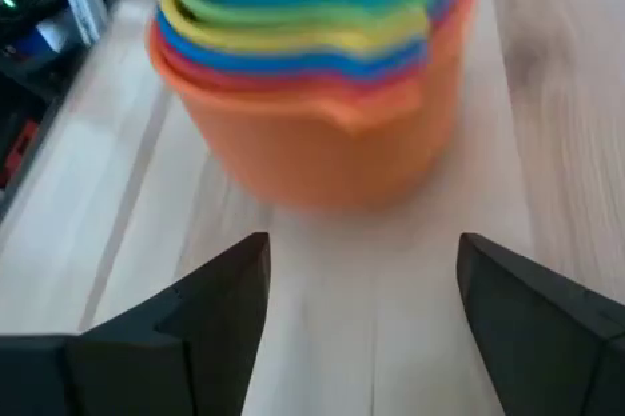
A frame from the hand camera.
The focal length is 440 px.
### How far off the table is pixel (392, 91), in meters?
0.047m

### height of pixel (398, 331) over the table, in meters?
0.000m

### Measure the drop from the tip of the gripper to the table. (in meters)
0.022m

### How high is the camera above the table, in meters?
0.115m

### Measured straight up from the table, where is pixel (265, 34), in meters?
0.066m

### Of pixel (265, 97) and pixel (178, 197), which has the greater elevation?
Pixel (265, 97)

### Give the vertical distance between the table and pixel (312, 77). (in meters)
0.057m

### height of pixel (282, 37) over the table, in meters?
0.065m

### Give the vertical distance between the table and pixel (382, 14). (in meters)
0.058m

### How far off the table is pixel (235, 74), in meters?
0.064m

